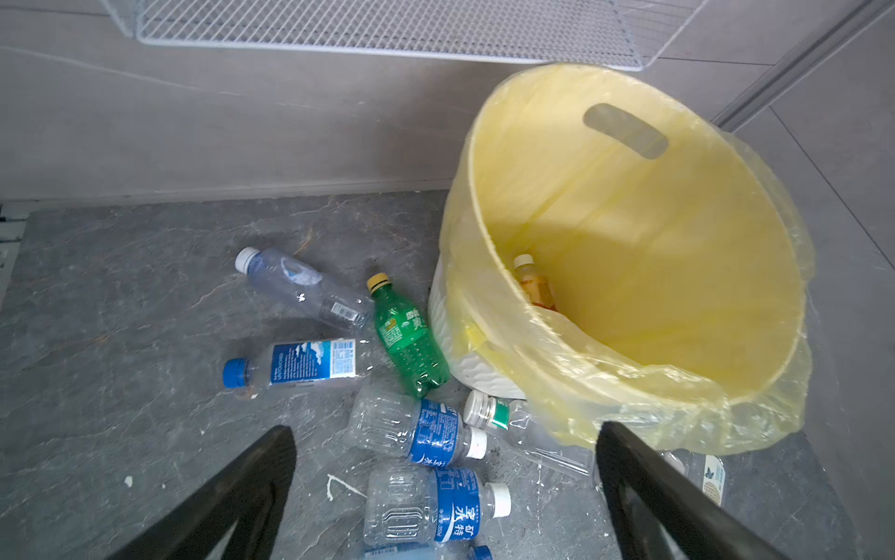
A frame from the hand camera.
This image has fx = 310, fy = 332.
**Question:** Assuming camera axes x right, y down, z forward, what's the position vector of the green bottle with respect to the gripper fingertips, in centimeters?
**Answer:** (-4.6, 3.6, 29.6)

